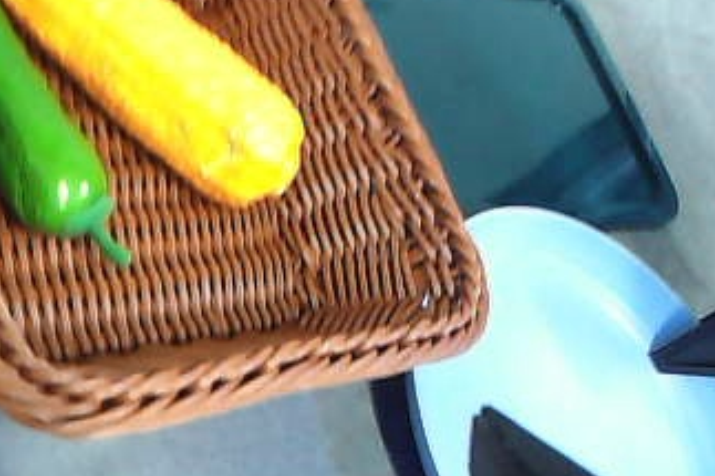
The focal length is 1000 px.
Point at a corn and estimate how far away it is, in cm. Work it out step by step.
Location: (147, 63)
Opposite edges: (98, 100), (178, 5)
Apparent size = √((178 - 98)² + (100 - 5)²) = 124 px
Actual size ≈ 4.4 cm
Depth = focal length · actual size / apparent size = 1000 · 4.4 / 124 = 35.5 cm
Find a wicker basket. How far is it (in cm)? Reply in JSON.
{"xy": [388, 266], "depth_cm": 37.3}
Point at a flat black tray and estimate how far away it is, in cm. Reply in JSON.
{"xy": [521, 89], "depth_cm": 55.2}
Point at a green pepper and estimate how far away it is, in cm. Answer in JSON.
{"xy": [7, 89], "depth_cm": 32.0}
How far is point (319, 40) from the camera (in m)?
0.402
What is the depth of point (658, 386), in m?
0.482
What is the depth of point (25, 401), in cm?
25.2
